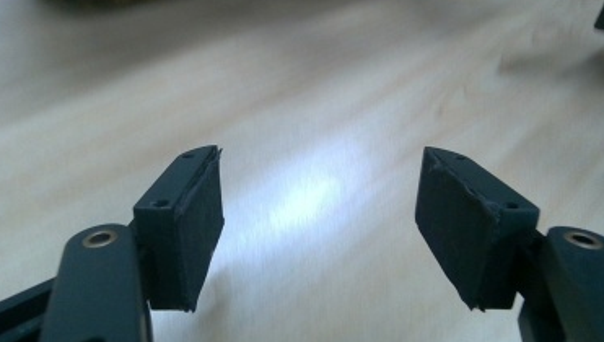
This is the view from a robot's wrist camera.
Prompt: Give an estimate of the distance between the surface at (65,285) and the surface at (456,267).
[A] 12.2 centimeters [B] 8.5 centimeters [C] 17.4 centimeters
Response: [B] 8.5 centimeters

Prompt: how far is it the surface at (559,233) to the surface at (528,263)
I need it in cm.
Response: 0.9 centimeters

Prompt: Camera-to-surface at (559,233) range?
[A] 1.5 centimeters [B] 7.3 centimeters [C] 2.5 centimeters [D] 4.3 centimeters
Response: [B] 7.3 centimeters

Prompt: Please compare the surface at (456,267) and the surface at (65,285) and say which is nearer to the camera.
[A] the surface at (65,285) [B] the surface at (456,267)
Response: [A] the surface at (65,285)

